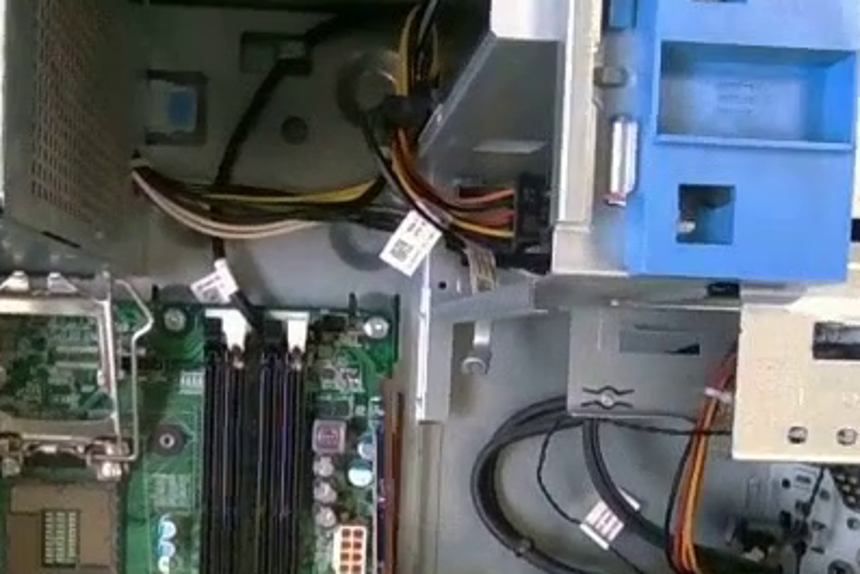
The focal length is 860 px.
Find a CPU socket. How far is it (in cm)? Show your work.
Location: (63, 520)
Endpoints: (5, 538), (120, 538)
Apparent size = 120 - 5 = 115 px
Real size: about 4.1 cm
Depth = focal length * real size / apparent size = 860 * 4.1 / 115 = 30.7 cm
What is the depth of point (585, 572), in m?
0.313
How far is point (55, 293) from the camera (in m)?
0.279
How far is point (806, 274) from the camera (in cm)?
15.7
